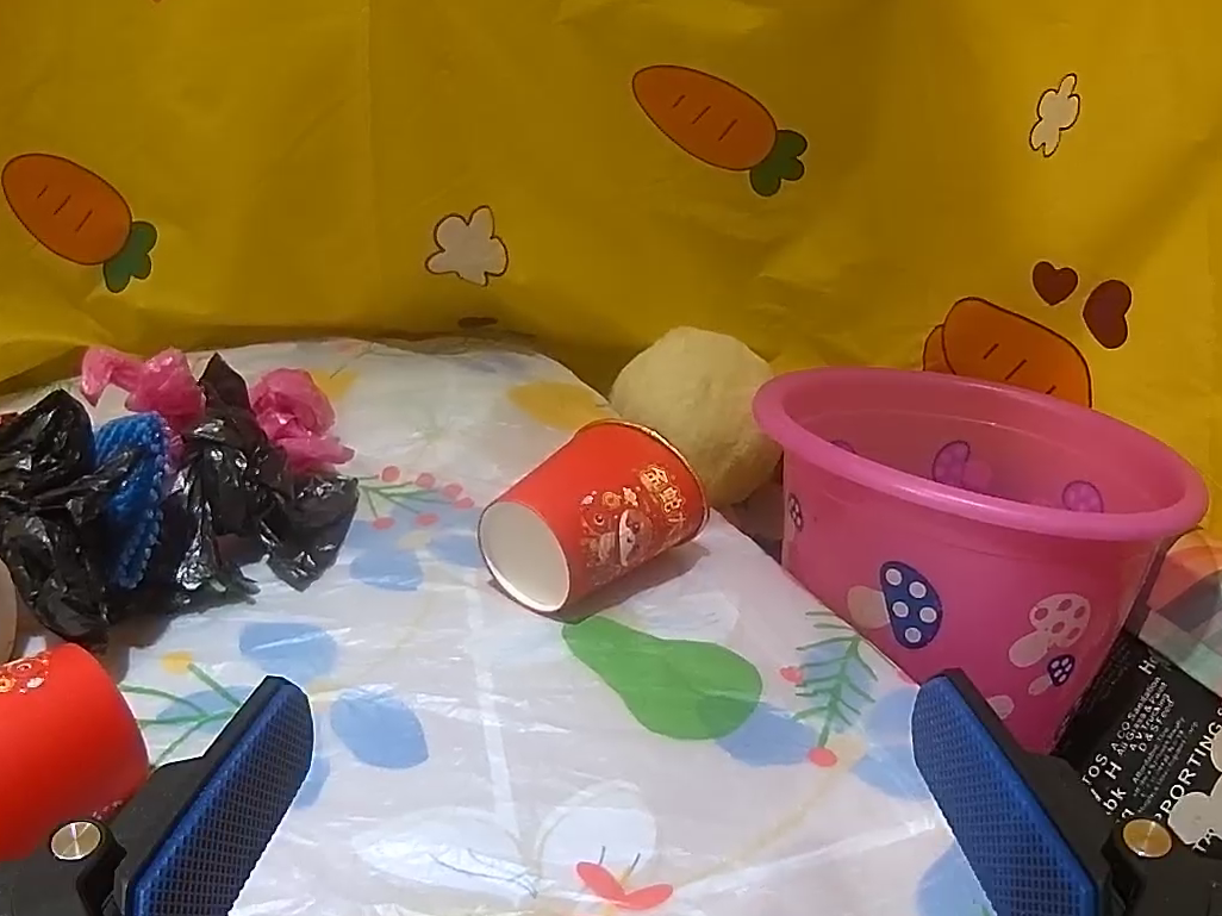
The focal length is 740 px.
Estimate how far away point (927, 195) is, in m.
0.570
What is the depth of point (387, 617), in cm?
29.7
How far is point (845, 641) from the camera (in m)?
0.295
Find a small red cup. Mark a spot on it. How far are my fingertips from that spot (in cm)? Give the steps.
Where the fingertips would meet: at (611, 686), depth ≈ 12.9 cm
Small red cup: at (613, 496), depth ≈ 30.6 cm
Ahead = object depth − fingertip depth = 30.6 − 12.9 = 17.7 cm
Right of the fingertips ≈ 0.2 cm
Down from the fingertips ≈ -3.1 cm
Distance = √(ahead² + right² + down²) = √(17.7² + 0.2² + (-3.1)²) = 18.0 cm
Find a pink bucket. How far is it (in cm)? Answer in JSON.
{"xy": [991, 528], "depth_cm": 24.5}
